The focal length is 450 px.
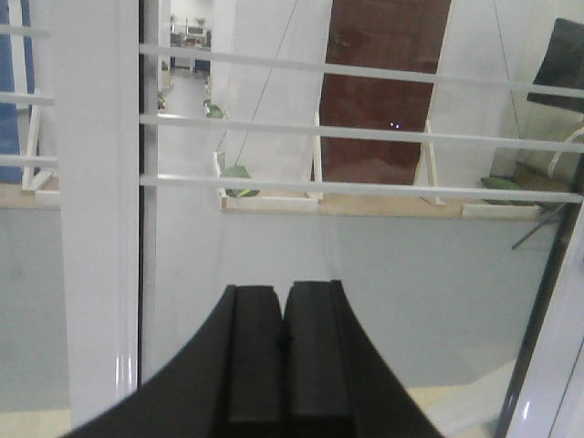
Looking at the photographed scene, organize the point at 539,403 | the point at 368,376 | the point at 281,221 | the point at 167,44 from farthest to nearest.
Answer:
the point at 539,403
the point at 281,221
the point at 167,44
the point at 368,376

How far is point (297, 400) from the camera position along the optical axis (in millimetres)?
77

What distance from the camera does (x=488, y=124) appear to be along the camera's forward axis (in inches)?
21.49

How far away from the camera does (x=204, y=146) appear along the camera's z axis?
491 mm

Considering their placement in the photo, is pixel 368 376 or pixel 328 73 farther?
pixel 328 73

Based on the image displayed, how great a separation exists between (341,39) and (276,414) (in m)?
0.46

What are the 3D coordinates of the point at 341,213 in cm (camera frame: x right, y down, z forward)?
(7.2, 1.7, 54.7)

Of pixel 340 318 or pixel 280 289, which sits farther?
pixel 280 289

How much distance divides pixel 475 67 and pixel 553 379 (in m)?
0.50

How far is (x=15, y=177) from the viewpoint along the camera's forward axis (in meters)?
0.47

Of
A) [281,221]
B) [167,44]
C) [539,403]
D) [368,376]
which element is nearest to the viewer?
[368,376]

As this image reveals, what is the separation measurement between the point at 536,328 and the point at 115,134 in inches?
25.07

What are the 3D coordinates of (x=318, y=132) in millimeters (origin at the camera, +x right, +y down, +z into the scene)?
(41, -74, 508)

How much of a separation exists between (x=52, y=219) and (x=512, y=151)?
1.787 feet

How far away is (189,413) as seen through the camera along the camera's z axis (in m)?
0.07

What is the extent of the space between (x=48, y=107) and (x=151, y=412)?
44.5cm

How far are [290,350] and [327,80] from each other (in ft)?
1.42

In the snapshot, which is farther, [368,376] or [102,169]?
[102,169]

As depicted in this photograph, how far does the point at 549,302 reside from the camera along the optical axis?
2.134ft

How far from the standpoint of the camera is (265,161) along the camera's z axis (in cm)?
50.9

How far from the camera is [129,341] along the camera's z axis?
53.3 cm

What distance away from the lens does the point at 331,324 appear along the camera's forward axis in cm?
9.7

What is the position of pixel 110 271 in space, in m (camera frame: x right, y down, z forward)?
(-0.190, 0.081, 0.501)
